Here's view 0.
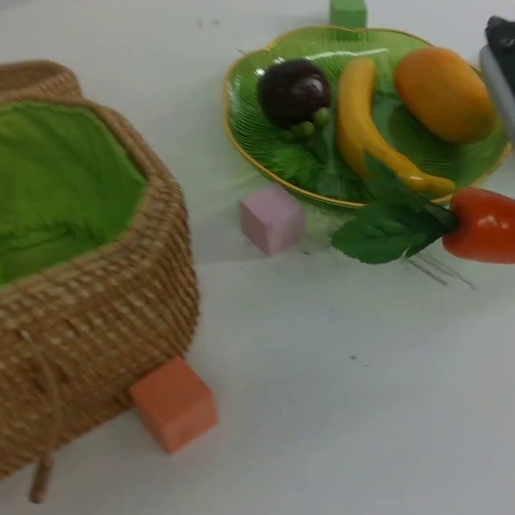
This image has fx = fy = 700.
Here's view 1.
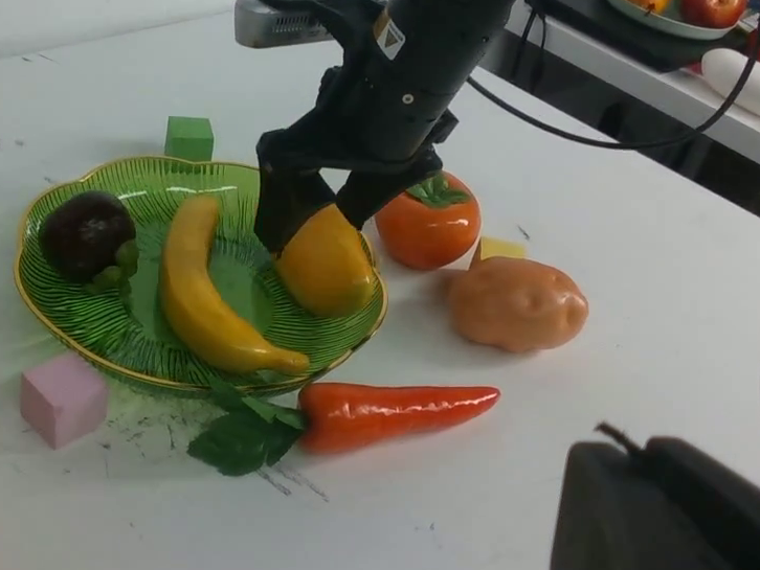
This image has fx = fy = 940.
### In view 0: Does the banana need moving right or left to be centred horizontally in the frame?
Left

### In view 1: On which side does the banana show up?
Left

